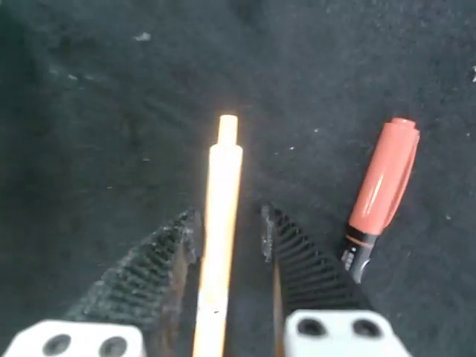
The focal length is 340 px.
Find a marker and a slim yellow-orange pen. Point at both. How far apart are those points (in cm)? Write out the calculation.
Marker: at (383, 187), depth: about 12.1 cm
Slim yellow-orange pen: at (221, 187), depth: about 11.9 cm
Offset in the image plane: about 5.8 cm
Depth offset = 12.1 - 11.9 = 0.2 cm
Straight-line distance = sqrt(offset in the image plane^2 + depth offset^2) = sqrt(5.8^2 + 0.2^2) = 5.8 cm
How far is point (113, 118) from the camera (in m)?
0.12
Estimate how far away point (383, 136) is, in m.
0.12
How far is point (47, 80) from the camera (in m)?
0.11
